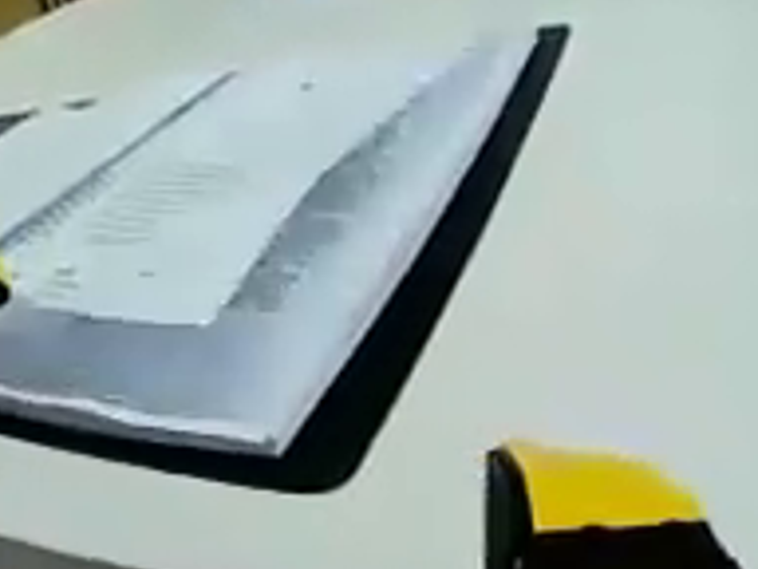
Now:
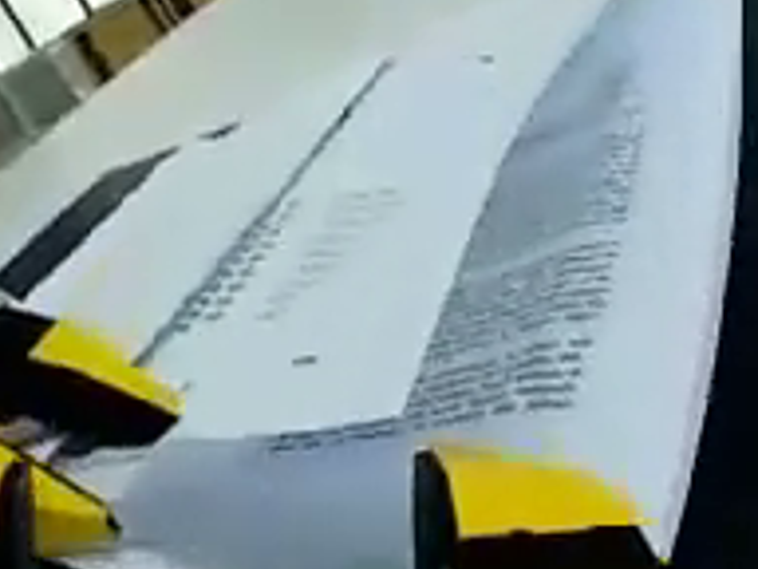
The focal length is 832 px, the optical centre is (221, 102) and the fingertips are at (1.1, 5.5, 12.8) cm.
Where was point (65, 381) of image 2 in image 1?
out of view
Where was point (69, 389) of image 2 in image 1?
out of view
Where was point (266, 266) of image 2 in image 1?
[97, 206]
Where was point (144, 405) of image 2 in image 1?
out of view
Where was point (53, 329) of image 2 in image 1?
out of view
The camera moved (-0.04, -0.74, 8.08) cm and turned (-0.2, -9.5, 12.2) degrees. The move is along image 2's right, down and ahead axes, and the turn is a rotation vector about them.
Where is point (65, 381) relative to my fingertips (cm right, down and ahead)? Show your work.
Same point in image 1: out of view, so can't triangulate
Depth by eye ≈ 22.4 cm
Right of the camera ≈ -4.4 cm
Down from the camera ≈ 7.9 cm
From the fingertips = (right, down, depth) - fingertips = (-4.4, 7.9, 22.4) - (1.1, 5.5, 12.8) = (-5.5, 2.4, 9.6) cm
Is that point where the fingertips would close? no
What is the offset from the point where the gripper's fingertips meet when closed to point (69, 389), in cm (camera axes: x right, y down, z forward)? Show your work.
Same point in image 1: out of view, so can't triangulate
Depth by eye ≈ 22.5 cm
Right of the camera ≈ -4.4 cm
Down from the camera ≈ 8.2 cm
From the fingertips = (right, down, depth) - fingertips = (-4.4, 8.2, 22.5) - (1.1, 5.5, 12.8) = (-5.5, 2.7, 9.7) cm
Is that point where the fingertips would close? no
